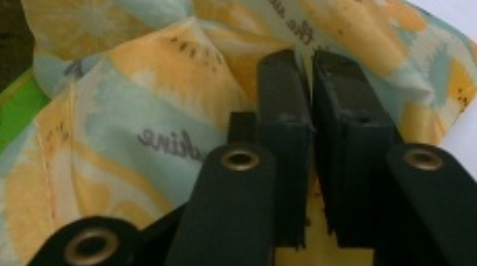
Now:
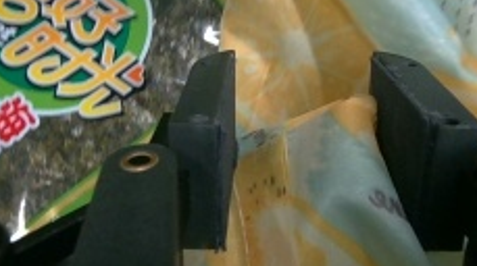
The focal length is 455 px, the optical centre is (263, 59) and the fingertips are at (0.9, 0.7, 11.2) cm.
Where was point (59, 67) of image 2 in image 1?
out of view
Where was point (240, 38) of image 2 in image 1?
[40, 24]
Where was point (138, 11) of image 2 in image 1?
out of view
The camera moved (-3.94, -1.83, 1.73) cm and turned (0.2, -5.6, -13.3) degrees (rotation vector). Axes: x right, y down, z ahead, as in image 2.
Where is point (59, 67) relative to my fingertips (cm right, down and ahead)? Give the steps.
Same point in image 1: out of view, so can't triangulate
Estimated depth ≈ 11.8 cm
Right of the camera = (x − centre x) × depth / focal length = (59 − 263) × 11.8 / 455 = -5.3 cm
Down from the camera = (y − centre y) × depth / focal length = (67 − 59) × 11.8 / 455 = 0.2 cm
Offset = (right, down, depth) − fingertips = (-5.3, 0.2, 11.8) − (0.9, 0.7, 11.2) = (-6.2, -0.5, 0.6) cm
Between the fingers? no
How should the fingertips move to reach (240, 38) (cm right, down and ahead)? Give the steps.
Same point in image 1: (40, 24)
Lens distortion: small
Corrected for the turn = (40, 24) rotated by (-0.2, 5.6, 13.3) degrees = (106, -16)
Parallax in x = 106 − 240 = -134 px
Pixels from centre = 106 − 263 = -157 px
Depth = (focal length × move right − pixels from centre × move ahead) / parallax = (455 × (-3.94) − (-157) × 1.73) / (-134) = (-1792.7 − (-271.61)) / (-134) = -1521.09 / (-134) = 11.4 cm
Right of the camera = (x − centre x) × depth / focal length = (240 − 263) × 11.4 / 455 = -0.6 cm
Down from the camera = (y − centre y) × depth / focal length = (38 − 59) × 11.4 / 455 = -0.5 cm
Offset = (right, down, depth) − fingertips = (-0.6, -0.5, 11.4) − (0.9, 0.7, 11.2) = (-1.5, -1.2, 0.2) cm
Between the fingers? maybe
